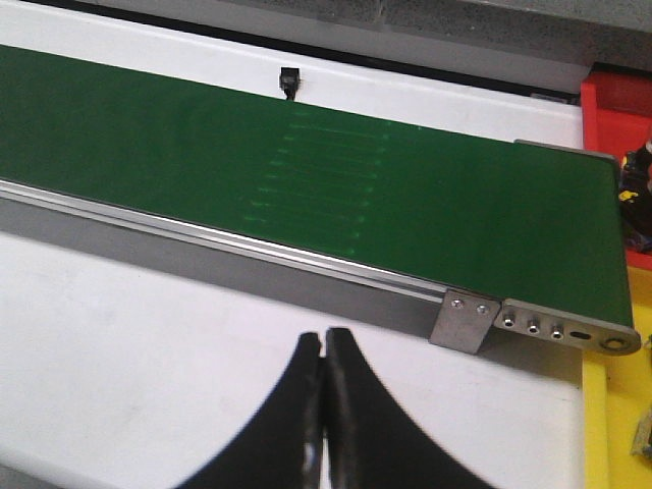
does the camera sit more than 400 mm from point (362, 249)
1. No
2. Yes
1

Hey, which is nearer the camera, point (225, 350) or point (134, 17)?
1. point (225, 350)
2. point (134, 17)
1

How far apart, point to point, are point (122, 300) and point (134, 17)?
1. 594 mm
2. 415 mm
2

I need to know: is point (600, 403) nearer the camera than point (391, 423) is?
1. No
2. Yes
1

Please verify whether the lens is less than 200 mm from point (122, 300).
1. No
2. Yes
1

Distance, point (225, 350) to point (362, 249)?
1. 123 mm
2. 85 mm
3. 179 mm
1

